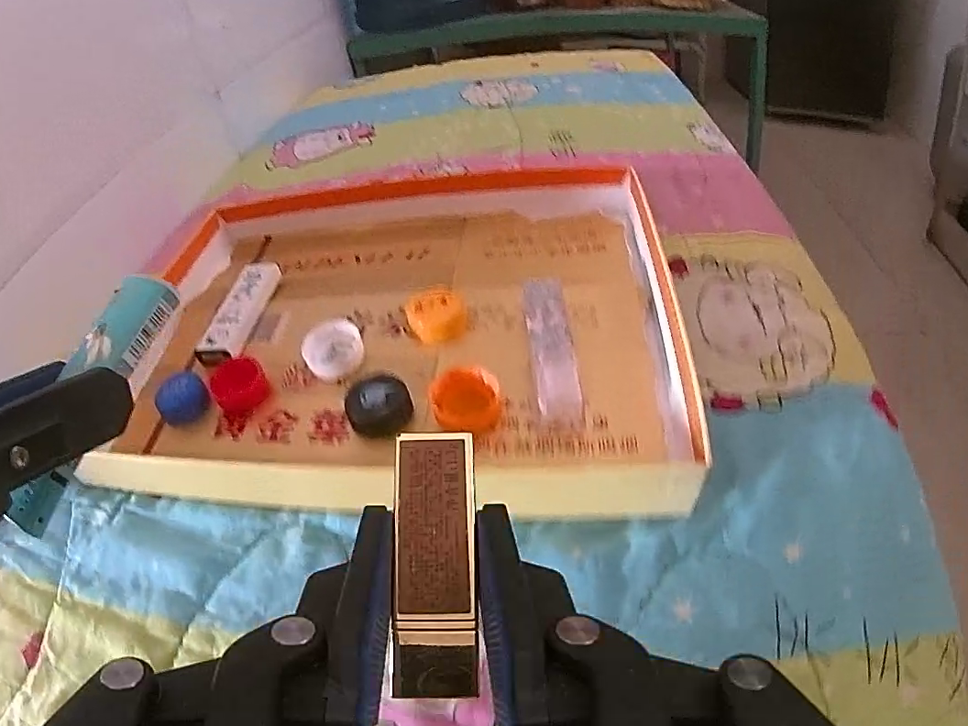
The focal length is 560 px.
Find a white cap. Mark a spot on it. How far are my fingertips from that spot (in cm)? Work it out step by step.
Where the fingertips would meet: pixel (441, 531), depth ≈ 12.9 cm
White cap: pixel (334, 346), depth ≈ 28.4 cm
Forward = object depth - fingertip depth = 28.4 - 12.9 = 15.5 cm
Right of the fingertips ≈ -5.4 cm
Down from the fingertips ≈ -5.2 cm
Straight-line distance = √(forward² + right² + down²) = √(15.5² + (-5.4)² + (-5.2)²) = 17.2 cm
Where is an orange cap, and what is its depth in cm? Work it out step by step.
Location: (461, 395)
Edges: (430, 401), (500, 401)
Apparent size = 500 - 430 = 70 px
Actual size ≈ 3.1 cm
Distance = focal length × actual size / apparent size = 560 × 3.1 / 70 = 24.8 cm
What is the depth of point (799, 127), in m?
1.598
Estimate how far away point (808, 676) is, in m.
0.142
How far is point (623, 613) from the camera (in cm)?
17.7
